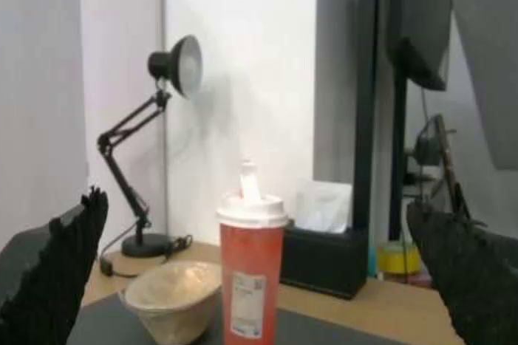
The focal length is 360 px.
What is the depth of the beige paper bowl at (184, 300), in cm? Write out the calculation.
Real size ≈ 13.9 cm
Endpoints: (156, 267), (207, 327)
Apparent size = √((207 − 156)² + (327 − 267)²) = 79 px
Distance from the camera = focal length × real size ÷ apparent size = 360 × 13.9 ÷ 79 = 63.3 cm
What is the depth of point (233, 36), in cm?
105.0
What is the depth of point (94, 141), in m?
1.40
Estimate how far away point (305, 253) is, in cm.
78.4
